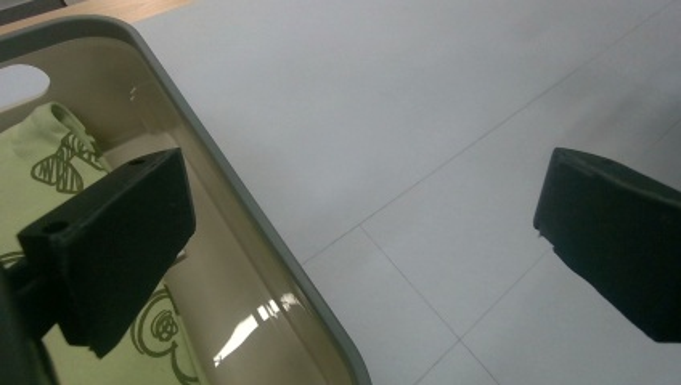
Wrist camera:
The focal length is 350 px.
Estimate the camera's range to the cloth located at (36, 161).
19.4cm.

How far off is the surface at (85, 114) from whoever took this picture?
23.1cm.

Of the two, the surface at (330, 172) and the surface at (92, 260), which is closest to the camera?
The surface at (92, 260).

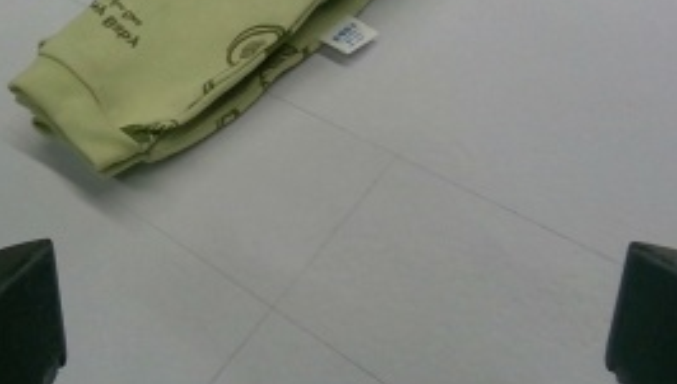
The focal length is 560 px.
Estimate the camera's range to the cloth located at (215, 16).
28.1cm.

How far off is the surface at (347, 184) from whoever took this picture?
25.0cm.

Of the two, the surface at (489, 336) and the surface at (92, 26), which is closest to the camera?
The surface at (489, 336).

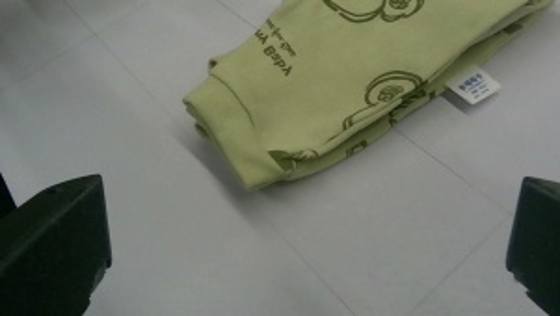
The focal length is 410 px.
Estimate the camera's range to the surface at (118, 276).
21.0cm.

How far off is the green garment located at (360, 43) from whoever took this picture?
24.3cm.

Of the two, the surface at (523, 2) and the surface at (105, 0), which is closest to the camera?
The surface at (523, 2).

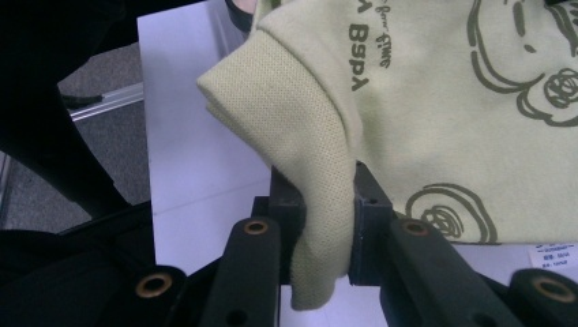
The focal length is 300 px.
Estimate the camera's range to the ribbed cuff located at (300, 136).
8.0cm.

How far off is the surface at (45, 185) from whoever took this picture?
105.5cm.

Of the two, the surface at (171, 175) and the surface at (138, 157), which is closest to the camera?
The surface at (171, 175).

